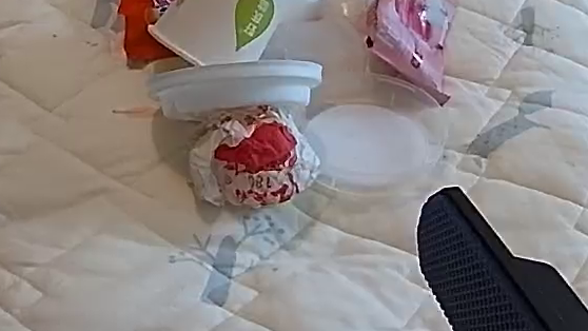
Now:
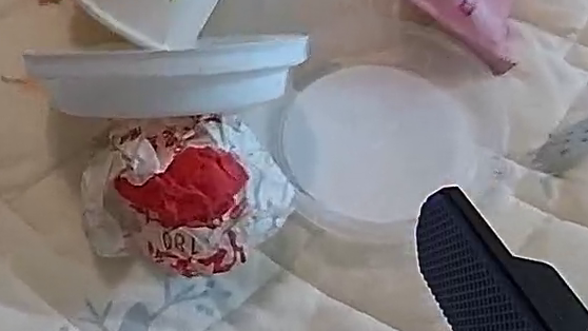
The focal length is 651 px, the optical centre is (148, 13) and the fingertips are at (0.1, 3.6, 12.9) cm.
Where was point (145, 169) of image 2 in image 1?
[239, 135]
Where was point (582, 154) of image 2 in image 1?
[499, 143]
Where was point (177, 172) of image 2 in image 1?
[257, 136]
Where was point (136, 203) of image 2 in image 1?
[230, 162]
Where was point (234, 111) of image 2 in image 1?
[285, 105]
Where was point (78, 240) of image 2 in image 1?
[184, 198]
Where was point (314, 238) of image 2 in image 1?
[331, 200]
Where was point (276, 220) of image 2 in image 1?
[312, 174]
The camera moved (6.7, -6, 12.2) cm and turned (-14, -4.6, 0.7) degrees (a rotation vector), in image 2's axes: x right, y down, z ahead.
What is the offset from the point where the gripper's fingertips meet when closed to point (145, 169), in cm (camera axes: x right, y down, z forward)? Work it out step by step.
In image 1: (239, 135)
Lens distortion: small
Corrected for the turn = (239, 135) rotated by (14, 4.6, -0.7) degrees = (292, -26)
Shift in y = -26 - 169 = -195 px
Pixels from centre = -26 - 13 = -39 px
Depth = (focal length · move down - pixels from centre · move ahead) / shift = (651 · (-6) - (-39) · 12.2) / (-195) = (-3906 - (-475.8)) / (-195) = -3430.2 / (-195) = 17.6 cm
Right of the camera = (x - centre x) · depth / focal length = (145 - 148) · 17.6 / 651 = -0.1 cm
Down from the camera = (y - centre y) · depth / focal length = (169 - 13) · 17.6 / 651 = 4.2 cm
Offset = (right, down, depth) - fingertips = (-0.1, 4.2, 17.6) - (0.1, 3.6, 12.9) = (-0.2, 0.6, 4.7) cm
Would the fingertips close on that exact spot? no
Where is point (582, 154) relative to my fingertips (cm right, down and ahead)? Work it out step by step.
In image 1: (499, 143)
Lens distortion: large, but it mostly cancels out here
Corrected for the turn = (499, 143) rotated by (14, 4.6, -0.7) degrees = (563, -20)
Shift in y = -20 - 154 = -174 px
Pixels from centre = -20 - 13 = -33 px
Depth = (focal length · move down - pixels from centre · move ahead) / shift = (651 · (-6) - (-33) · 12.2) / (-174) = (-3906 - (-402.6)) / (-174) = -3503.4 / (-174) = 20.1 cm
Right of the camera ≈ 16.3 cm
Down from the camera ≈ 5.3 cm
Offset = (right, down, depth) - fingertips = (16.3, 5.3, 20.1) - (0.1, 3.6, 12.9) = (16.2, 1.7, 7.2) cm
Would the fingertips close on that exact spot? no
